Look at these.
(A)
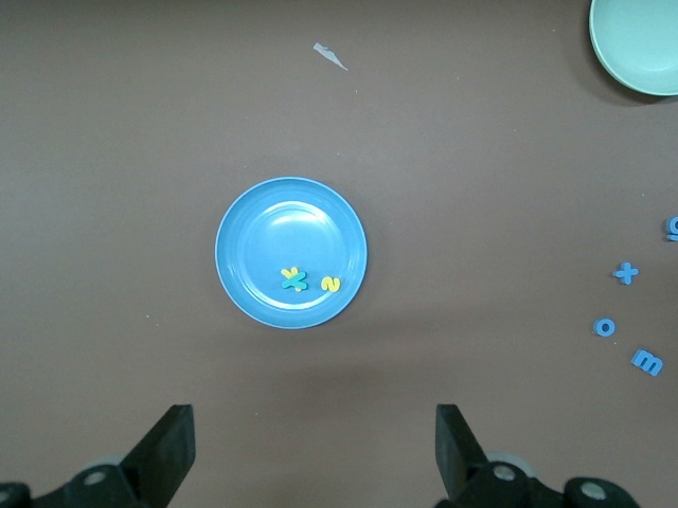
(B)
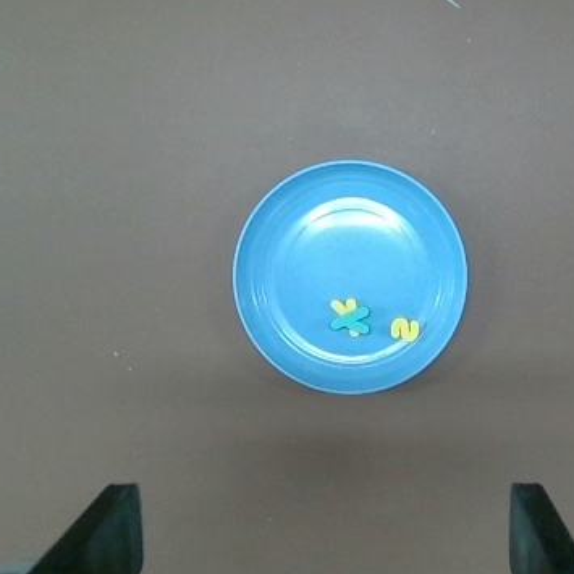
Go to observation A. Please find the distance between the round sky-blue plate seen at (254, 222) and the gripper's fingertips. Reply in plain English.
Looks like 40.9 centimetres.
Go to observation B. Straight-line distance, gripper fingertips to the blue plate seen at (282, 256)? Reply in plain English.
The gap is 38.8 centimetres.
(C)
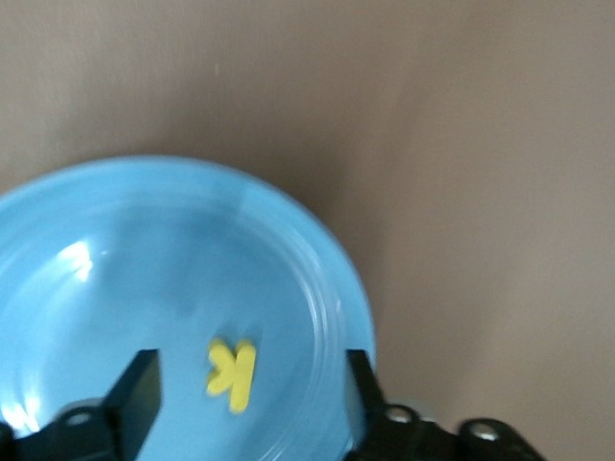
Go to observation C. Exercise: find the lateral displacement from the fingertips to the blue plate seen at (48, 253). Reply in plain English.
Close to 8.4 centimetres left.
